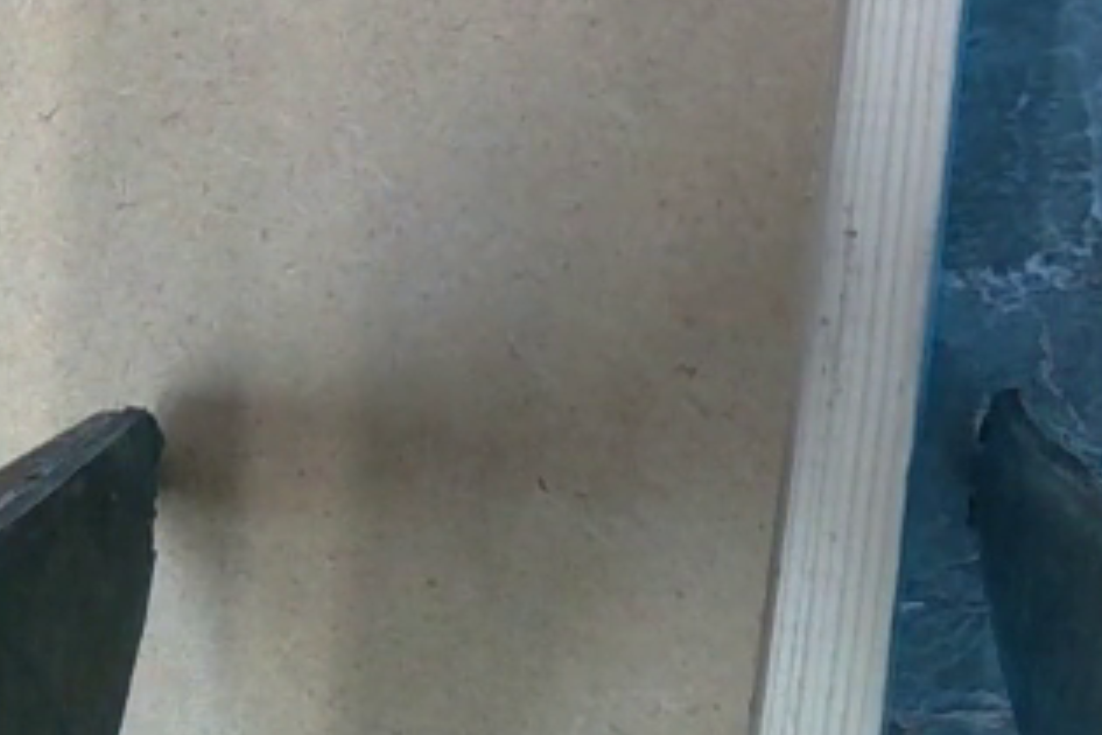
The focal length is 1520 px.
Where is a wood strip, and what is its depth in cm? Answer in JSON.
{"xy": [820, 705], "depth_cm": 14.8}
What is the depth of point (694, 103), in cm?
15.1
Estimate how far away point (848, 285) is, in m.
0.15
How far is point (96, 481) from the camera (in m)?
0.13
